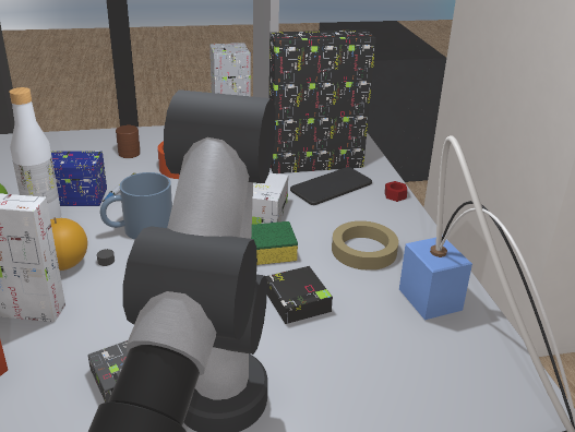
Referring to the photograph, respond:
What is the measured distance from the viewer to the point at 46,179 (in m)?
1.036

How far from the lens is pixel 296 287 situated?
90.2 cm

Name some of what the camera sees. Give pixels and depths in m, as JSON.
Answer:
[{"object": "cylinder", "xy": [128, 141], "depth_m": 1.272}, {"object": "box", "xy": [80, 177], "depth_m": 1.098}]

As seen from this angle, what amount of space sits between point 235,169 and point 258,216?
0.504 m

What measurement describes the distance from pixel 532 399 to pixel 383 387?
0.592ft

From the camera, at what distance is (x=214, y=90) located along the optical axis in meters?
1.301

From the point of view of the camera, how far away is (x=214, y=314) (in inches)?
19.42

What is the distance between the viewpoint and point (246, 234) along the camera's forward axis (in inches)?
25.09

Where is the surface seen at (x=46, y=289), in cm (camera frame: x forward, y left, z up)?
(83.9, 31.9, -9.7)

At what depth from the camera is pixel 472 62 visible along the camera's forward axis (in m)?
2.107

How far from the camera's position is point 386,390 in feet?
2.568

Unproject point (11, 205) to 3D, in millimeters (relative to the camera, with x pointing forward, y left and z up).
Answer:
(785, 344, 13)

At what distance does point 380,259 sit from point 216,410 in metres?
0.385

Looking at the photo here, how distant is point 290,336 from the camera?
33.78 inches

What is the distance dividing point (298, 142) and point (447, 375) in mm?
574
